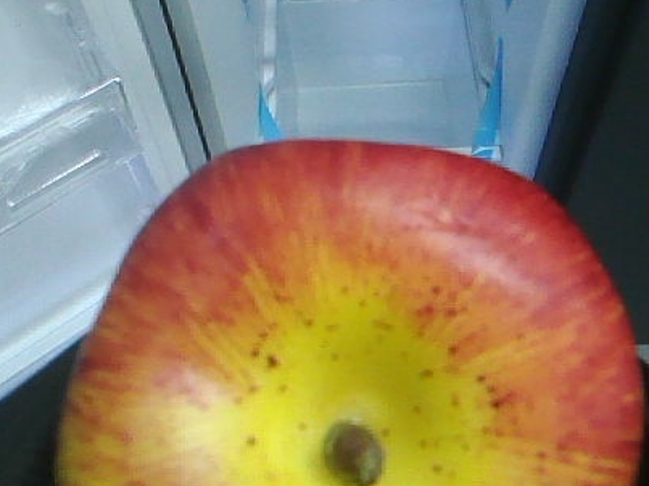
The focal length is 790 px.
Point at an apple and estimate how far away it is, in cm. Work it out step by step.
Pixel: (353, 356)
Endpoints: (76, 367), (638, 367)
Apparent span = 638 - 76 = 562 px
True span: about 6.2 cm
Distance from the camera = focal length * true span / apparent span = 790 * 6.2 / 562 = 8.7 cm
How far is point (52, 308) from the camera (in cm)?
79.4
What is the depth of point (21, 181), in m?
0.557
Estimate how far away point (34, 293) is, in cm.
76.4
